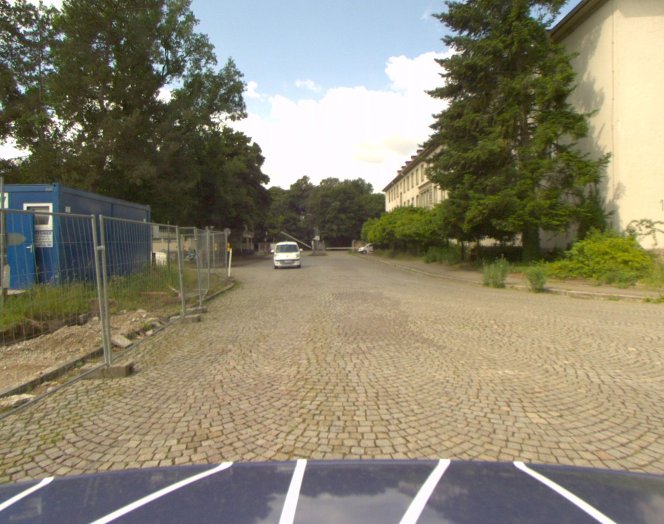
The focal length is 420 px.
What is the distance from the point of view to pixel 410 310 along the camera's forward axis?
1002 centimetres

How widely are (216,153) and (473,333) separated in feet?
146

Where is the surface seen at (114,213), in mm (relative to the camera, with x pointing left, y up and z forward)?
(7045, 1550, 13040)

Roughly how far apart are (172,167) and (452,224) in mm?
21933

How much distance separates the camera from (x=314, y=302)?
37.8 ft

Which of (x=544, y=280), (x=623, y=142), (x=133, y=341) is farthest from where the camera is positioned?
(x=623, y=142)

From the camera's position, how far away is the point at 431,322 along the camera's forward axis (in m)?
8.66

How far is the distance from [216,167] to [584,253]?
3631 centimetres

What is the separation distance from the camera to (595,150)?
1977cm

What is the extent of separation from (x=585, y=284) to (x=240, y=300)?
1151 cm

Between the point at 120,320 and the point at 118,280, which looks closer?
the point at 120,320

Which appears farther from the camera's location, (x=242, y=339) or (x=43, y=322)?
(x=43, y=322)

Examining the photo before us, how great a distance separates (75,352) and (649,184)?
2108cm

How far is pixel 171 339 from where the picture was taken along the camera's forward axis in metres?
7.56

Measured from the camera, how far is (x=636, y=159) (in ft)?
59.3

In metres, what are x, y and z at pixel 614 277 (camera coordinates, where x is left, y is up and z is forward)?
(-8.90, -0.48, 14.21)

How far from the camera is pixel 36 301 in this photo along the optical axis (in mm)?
8714

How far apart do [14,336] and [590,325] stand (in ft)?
34.9

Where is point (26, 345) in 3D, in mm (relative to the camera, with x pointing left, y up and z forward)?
(5610, -1516, 7368)

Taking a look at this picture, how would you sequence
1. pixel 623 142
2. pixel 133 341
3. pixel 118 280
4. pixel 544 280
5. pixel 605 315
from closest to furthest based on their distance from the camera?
pixel 133 341
pixel 605 315
pixel 118 280
pixel 544 280
pixel 623 142

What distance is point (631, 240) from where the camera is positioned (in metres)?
15.6

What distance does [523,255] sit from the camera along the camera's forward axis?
2036cm

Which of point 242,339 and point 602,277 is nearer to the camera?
point 242,339
